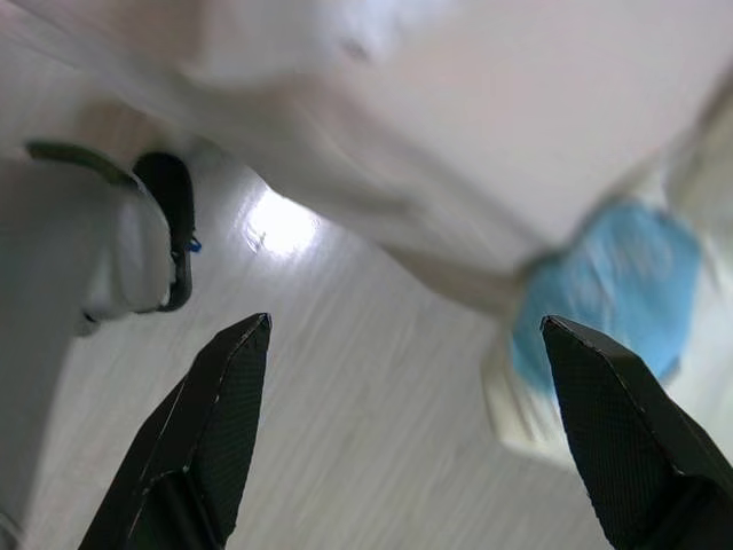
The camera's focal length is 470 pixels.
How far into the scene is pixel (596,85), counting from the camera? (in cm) 21.3 centimetres.
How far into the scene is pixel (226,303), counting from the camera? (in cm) 67.3 centimetres.
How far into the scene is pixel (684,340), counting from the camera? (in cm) 23.0 centimetres.
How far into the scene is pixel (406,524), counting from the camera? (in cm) 85.3 centimetres.
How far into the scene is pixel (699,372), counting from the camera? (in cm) 24.5 centimetres.
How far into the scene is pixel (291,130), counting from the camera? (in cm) 22.2 centimetres.
